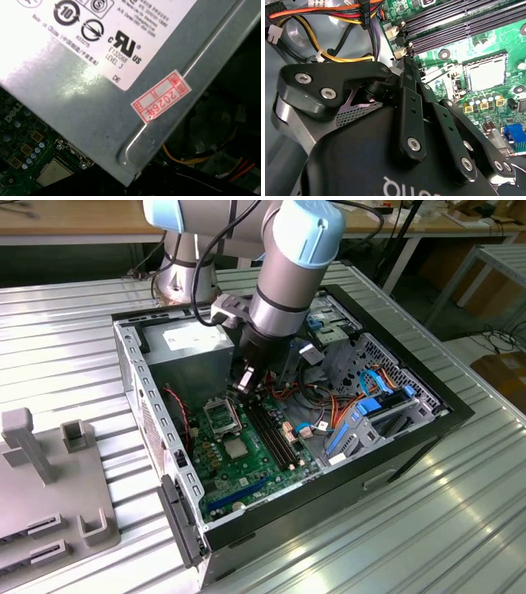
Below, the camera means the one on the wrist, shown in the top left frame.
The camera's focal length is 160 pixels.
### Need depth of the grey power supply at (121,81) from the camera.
Around 4.2 cm.

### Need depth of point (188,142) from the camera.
Around 19.5 cm.

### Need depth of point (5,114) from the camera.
Around 18.3 cm.

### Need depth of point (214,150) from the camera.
Around 13.9 cm.

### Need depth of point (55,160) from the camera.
Around 17.8 cm.

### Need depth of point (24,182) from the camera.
Around 18.2 cm.

